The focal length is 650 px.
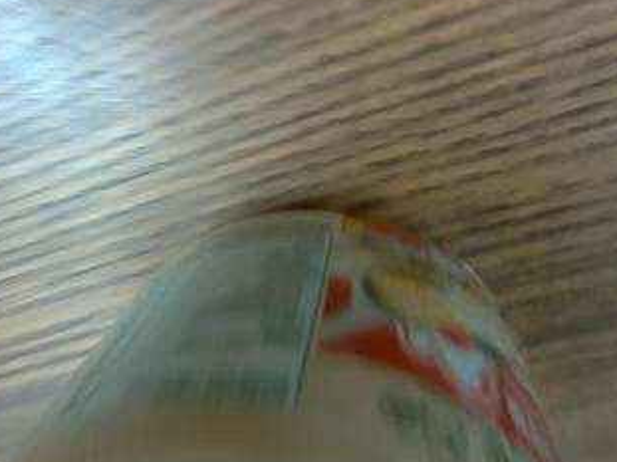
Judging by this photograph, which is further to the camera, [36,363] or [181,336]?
[36,363]

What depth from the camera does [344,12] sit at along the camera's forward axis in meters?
0.089

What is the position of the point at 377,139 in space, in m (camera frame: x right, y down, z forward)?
(0.010, -0.013, 0.095)

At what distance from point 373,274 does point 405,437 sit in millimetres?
25

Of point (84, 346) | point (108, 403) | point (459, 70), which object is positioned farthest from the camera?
point (84, 346)

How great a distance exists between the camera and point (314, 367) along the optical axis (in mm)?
63

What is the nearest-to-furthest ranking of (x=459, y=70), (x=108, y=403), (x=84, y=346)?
(x=108, y=403) < (x=459, y=70) < (x=84, y=346)

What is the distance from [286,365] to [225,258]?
1.04 inches

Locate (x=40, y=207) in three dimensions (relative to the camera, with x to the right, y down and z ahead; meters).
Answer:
(-0.045, -0.004, 0.107)

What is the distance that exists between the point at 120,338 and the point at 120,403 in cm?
1.5

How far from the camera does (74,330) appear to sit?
116 mm

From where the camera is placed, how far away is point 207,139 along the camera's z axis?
99mm

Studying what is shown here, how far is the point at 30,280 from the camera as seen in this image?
4.45 inches

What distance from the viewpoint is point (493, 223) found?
0.320 feet

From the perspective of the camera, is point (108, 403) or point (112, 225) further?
point (112, 225)

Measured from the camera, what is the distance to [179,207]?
104 millimetres

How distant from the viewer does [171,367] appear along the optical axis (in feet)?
0.215

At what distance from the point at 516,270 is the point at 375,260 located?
0.029 meters

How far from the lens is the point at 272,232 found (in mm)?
92

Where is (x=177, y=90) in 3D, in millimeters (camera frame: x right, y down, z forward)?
(-20, -21, 96)

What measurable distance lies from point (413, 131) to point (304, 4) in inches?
0.92

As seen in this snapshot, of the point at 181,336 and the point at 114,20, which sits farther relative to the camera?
the point at 114,20
